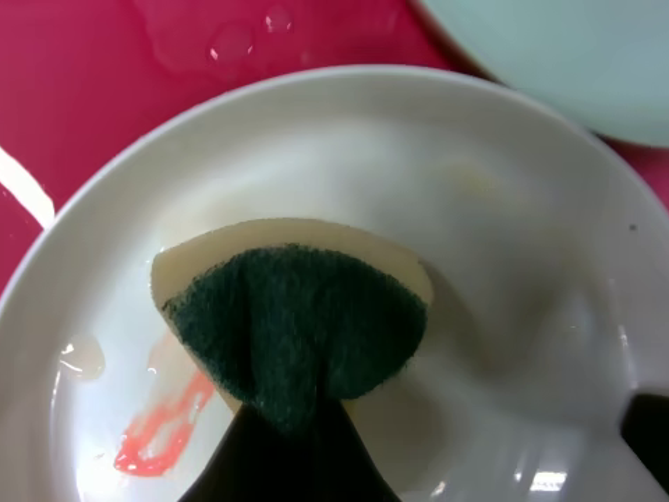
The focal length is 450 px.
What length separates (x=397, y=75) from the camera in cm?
10.6

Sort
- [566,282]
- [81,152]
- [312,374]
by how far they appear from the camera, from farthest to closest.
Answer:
[566,282], [81,152], [312,374]

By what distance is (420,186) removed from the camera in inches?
4.58

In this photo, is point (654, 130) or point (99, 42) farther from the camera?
point (654, 130)

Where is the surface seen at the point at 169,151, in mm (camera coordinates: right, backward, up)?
(-39, -103, 23)

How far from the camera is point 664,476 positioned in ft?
0.41

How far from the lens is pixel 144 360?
0.11m

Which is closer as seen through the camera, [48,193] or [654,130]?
[48,193]

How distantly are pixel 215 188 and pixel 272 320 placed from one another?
3.9cm

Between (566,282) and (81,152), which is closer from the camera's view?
(81,152)

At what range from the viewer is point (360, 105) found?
4.23 inches

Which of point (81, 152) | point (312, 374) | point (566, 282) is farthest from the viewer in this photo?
point (566, 282)

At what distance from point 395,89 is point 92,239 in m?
0.08

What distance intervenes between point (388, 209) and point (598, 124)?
0.07 m

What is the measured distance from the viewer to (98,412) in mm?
111

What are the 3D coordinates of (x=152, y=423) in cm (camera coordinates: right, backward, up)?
(-4.8, -11.4, -4.5)

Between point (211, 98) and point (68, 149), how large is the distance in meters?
0.04

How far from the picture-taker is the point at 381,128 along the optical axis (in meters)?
0.11

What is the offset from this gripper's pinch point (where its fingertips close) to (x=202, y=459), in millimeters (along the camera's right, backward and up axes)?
(-26, -23, -22)

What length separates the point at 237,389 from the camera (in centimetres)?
8.5

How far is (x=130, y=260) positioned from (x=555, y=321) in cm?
11.4

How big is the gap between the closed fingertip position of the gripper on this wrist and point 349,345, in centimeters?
2.0

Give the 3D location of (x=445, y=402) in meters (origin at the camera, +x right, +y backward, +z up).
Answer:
(0.030, -0.124, -0.041)

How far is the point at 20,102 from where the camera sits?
102 millimetres

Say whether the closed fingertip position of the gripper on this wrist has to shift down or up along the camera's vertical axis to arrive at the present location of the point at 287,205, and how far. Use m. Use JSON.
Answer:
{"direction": "up", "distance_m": 0.045}

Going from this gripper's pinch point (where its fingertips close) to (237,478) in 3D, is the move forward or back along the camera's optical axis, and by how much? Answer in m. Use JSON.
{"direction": "back", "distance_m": 0.036}

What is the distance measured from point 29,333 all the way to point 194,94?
72 mm
